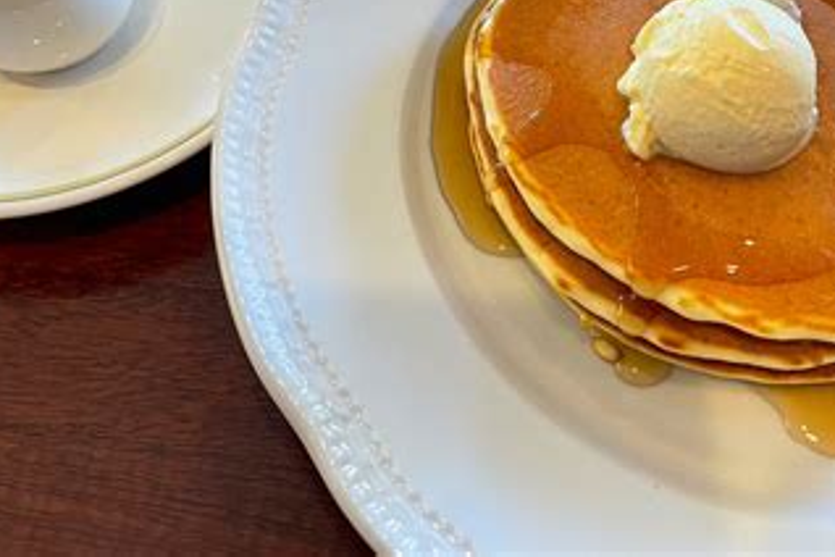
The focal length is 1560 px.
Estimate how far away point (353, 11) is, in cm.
35.9
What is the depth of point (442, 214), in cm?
34.3
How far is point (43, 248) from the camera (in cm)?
34.2
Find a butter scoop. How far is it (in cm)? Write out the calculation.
Location: (723, 82)
Opposite edges: (628, 106), (815, 56)
Size in pixels = sqrt((815 - 628)^2 + (106 - 56)^2) = 194 px
Real size ≈ 4.0 cm
Depth = focal length * real size / size in pixels = 1560 * 4.0 / 194 = 32.2 cm
